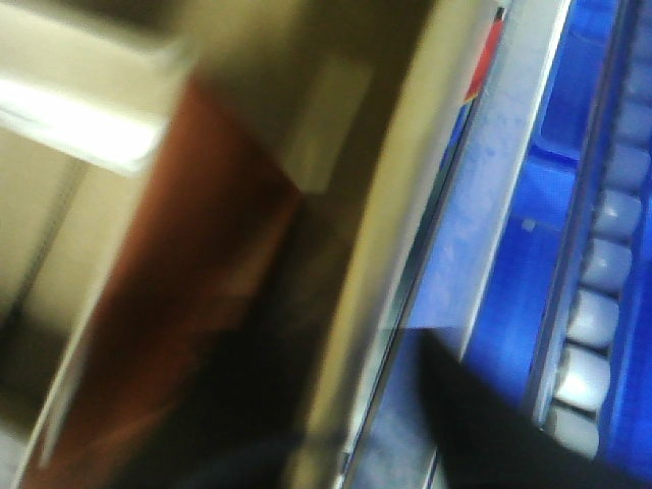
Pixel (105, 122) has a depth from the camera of 16.8 cm.
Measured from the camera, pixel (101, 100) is 14.7 cm away.
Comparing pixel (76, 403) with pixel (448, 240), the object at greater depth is pixel (448, 240).
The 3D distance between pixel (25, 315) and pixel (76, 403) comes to 18.1 cm.
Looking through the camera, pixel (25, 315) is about 24.8 cm away.
